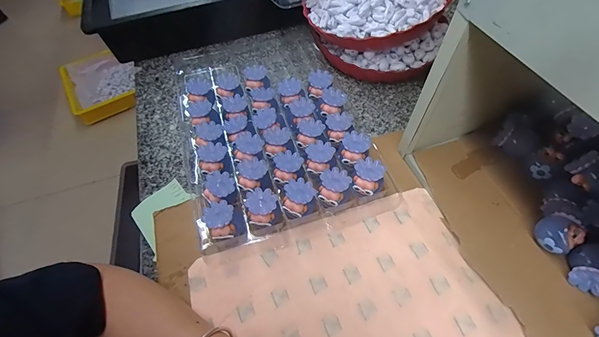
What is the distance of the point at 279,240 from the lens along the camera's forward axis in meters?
0.388

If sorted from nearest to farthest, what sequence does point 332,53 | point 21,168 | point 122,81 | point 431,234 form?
point 431,234 < point 332,53 < point 21,168 < point 122,81

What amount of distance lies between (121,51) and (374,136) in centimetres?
45.3

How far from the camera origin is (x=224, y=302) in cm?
35.0

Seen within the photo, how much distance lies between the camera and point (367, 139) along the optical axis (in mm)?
408

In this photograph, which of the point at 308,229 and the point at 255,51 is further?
the point at 255,51

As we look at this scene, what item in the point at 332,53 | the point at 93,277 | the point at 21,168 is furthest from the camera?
the point at 21,168

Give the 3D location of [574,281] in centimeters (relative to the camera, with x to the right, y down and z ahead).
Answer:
(30.4, 12.5, 33.8)

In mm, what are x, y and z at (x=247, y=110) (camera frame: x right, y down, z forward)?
(-81, -91, 479)

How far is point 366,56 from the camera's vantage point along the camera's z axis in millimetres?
514

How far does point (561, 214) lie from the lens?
1.151 ft

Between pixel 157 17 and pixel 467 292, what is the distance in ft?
1.982

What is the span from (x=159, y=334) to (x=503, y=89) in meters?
0.513

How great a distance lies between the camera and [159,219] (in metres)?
0.407

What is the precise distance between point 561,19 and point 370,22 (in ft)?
0.962

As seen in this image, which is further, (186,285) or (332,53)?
(332,53)

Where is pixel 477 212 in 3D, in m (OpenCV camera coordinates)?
(0.225, 0.056, 0.388)

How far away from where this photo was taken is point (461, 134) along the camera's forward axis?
1.513 ft

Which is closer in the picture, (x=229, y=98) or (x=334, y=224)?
(x=334, y=224)

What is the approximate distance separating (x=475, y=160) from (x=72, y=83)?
1.759m

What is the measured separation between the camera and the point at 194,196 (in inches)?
16.84

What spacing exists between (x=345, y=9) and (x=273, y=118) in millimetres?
206

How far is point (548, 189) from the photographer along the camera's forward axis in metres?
0.393
